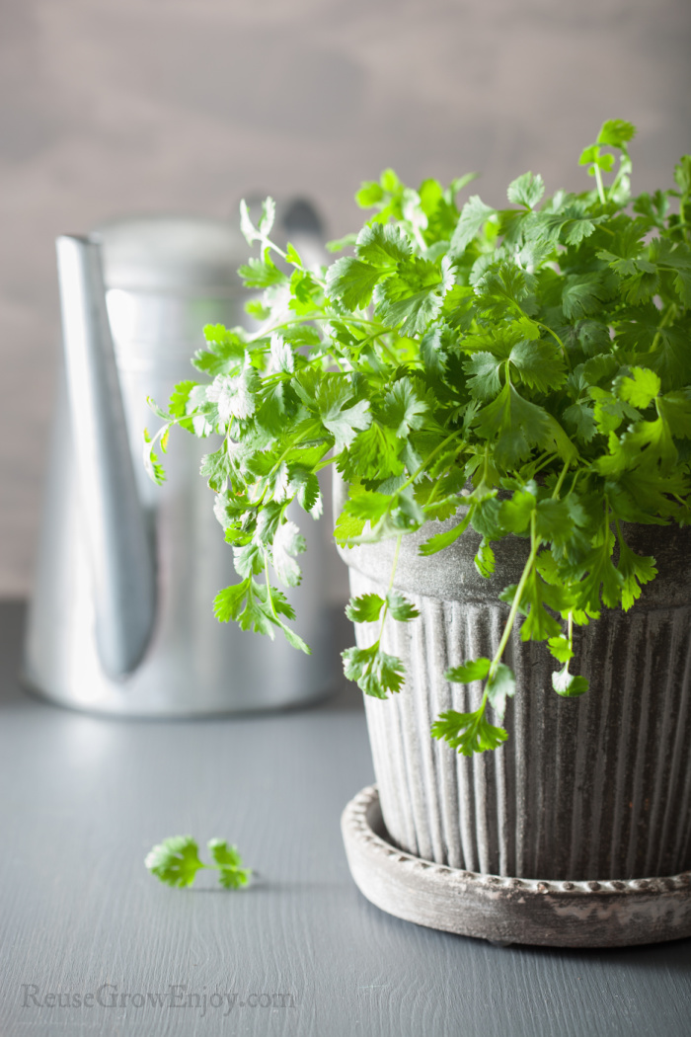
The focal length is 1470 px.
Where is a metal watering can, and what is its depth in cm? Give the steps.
Location: (140, 526)
Edge pixels: (136, 220), (165, 713)
Apparent span = √((165 − 136)² + (713 − 220)²) = 494 px
Actual span ≈ 25.5 cm
Distance from the camera = focal length × actual span ÷ apparent span = 1470 × 25.5 ÷ 494 = 75.9 cm
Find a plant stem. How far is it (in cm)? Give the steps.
Location: (516, 597)
Edge pixels: (485, 689), (535, 514)
Apparent span = √((535 − 485)² + (689 − 514)²) = 182 px
Actual span ≈ 5.6 cm
Distance from the camera = focal length × actual span ÷ apparent span = 1470 × 5.6 ÷ 182 = 45.2 cm
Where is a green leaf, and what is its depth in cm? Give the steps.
Location: (520, 430)
Edge pixels: (479, 412), (575, 453)
Apparent span = √((575 − 479)² + (453 − 412)²) = 104 px
Actual span ≈ 3.3 cm
Distance from the camera = focal length × actual span ÷ apparent span = 1470 × 3.3 ÷ 104 = 46.6 cm
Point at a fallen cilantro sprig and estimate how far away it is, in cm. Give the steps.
Location: (189, 863)
Edge pixels: (145, 857), (251, 869)
Apparent span = √((251 − 145)² + (869 − 857)²) = 107 px
Actual span ≈ 4.2 cm
Distance from the camera = focal length × actual span ÷ apparent span = 1470 × 4.2 ÷ 107 = 57.7 cm
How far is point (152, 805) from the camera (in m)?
0.670
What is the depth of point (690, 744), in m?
0.528
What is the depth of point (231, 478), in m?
0.504
